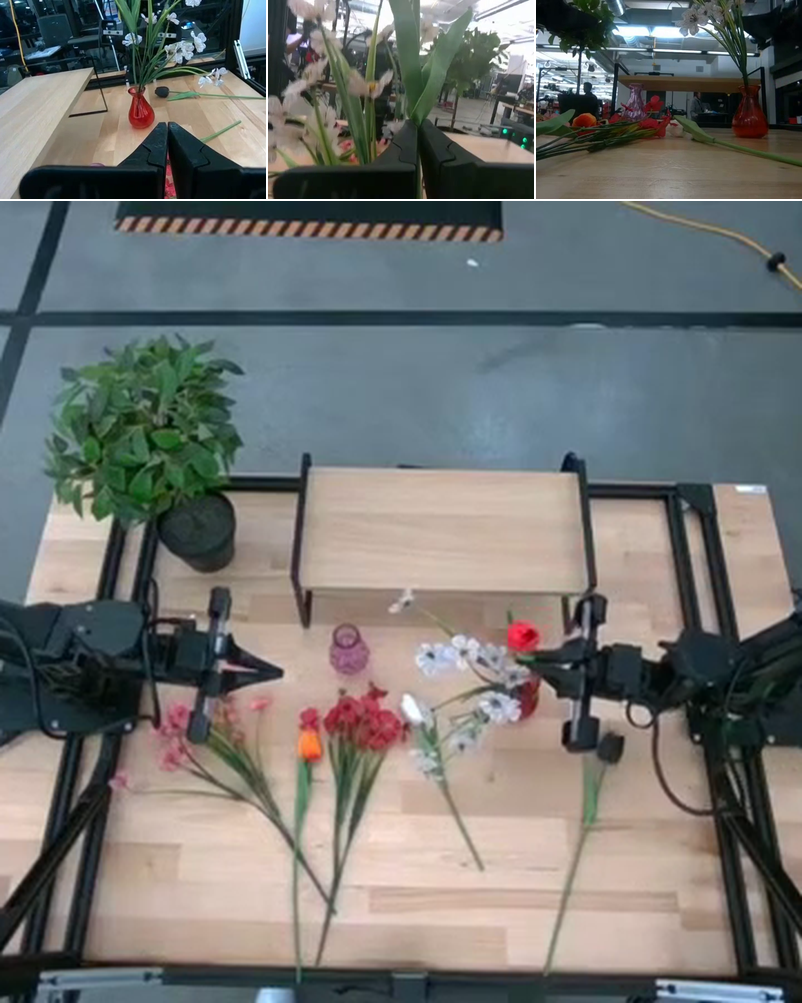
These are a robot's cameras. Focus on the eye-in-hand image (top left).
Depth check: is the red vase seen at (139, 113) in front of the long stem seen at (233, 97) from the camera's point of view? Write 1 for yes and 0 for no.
1

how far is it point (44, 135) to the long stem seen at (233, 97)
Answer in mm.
Best guess: 503mm.

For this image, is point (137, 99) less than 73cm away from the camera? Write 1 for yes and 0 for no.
1

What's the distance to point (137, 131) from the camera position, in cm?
Approximately 46.2cm.

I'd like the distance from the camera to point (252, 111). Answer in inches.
Its depth is about 17.5in.

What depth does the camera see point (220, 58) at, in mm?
The camera is 710mm from point (220, 58).

